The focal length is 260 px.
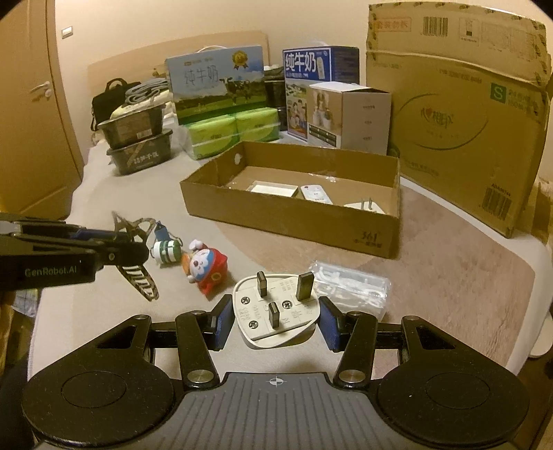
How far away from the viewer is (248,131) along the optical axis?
675mm

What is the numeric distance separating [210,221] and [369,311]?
0.29 meters

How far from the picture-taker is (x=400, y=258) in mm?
324

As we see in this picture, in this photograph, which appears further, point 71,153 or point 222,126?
point 71,153

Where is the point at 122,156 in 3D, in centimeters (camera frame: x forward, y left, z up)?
(60.4, 43.2, 23.1)

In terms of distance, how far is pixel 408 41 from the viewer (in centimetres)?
34.0

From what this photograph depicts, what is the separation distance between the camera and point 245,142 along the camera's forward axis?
54.4 cm

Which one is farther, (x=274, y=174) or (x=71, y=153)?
(x=71, y=153)

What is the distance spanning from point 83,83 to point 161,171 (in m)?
1.35

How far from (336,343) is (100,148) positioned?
1.32 m

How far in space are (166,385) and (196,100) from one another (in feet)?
2.38

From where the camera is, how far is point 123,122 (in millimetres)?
553

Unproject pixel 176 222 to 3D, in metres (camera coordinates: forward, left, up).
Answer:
(0.424, 0.174, 0.029)

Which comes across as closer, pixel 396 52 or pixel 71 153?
pixel 396 52

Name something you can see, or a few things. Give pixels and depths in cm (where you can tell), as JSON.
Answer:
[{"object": "clip", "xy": [137, 273]}, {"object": "green-striped tape roll", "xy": [167, 250], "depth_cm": 32.8}, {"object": "white three-pin plug", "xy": [272, 311], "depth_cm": 11.8}]

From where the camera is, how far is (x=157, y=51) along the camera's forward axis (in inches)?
48.74

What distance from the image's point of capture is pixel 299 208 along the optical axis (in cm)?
33.3

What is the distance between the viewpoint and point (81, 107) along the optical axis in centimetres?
117.8
